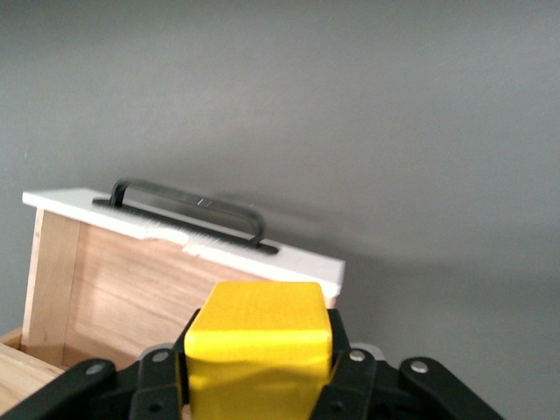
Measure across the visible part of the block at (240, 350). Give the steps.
Real span ~ 4.9 cm
Opposite edges: (184, 350), (332, 350)
Apparent span = 332 - 184 = 148 px
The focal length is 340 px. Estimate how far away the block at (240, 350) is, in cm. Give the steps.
Depth = focal length * real span / apparent span = 340 * 4.9 / 148 = 11.3 cm
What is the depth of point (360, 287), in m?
0.46
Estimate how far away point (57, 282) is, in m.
0.39
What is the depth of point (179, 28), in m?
0.45
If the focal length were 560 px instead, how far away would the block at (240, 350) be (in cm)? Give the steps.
Depth = focal length * real span / apparent span = 560 * 4.9 / 148 = 18.5 cm
